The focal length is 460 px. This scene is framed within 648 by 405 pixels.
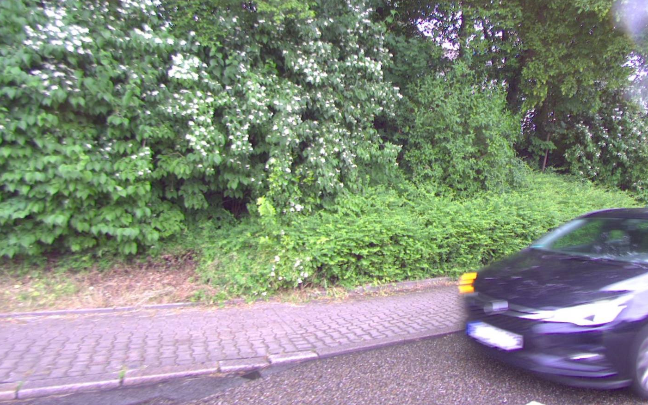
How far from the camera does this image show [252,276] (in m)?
6.41

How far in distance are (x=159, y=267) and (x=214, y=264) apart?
79cm

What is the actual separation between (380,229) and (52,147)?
4355mm

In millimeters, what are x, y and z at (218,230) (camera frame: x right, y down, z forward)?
(-1528, 393, 6829)

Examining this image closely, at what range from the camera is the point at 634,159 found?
38.3 ft

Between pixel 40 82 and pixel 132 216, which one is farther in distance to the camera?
pixel 132 216

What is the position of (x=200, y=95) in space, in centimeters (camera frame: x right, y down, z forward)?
(-163, -136, 624)

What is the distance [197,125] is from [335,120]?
2.47 metres

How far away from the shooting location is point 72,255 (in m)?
6.45

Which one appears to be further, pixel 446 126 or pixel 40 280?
pixel 446 126

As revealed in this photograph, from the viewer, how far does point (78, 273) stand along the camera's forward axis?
631 cm

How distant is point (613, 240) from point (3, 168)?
7.36 meters

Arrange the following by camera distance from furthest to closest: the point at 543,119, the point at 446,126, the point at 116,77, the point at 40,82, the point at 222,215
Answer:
the point at 543,119
the point at 446,126
the point at 222,215
the point at 116,77
the point at 40,82

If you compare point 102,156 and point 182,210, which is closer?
point 102,156

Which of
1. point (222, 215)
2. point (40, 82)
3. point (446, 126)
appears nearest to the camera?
point (40, 82)

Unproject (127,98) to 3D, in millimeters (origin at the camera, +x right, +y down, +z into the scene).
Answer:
(-2492, -1279, 6095)

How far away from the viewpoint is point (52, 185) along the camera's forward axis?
226 inches

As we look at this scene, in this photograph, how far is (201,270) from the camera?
6.44 m

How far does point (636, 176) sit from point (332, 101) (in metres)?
9.26

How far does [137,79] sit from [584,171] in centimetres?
1115

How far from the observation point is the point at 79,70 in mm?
6048

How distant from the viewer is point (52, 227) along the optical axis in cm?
608

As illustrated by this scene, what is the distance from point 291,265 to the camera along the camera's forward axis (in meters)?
6.28
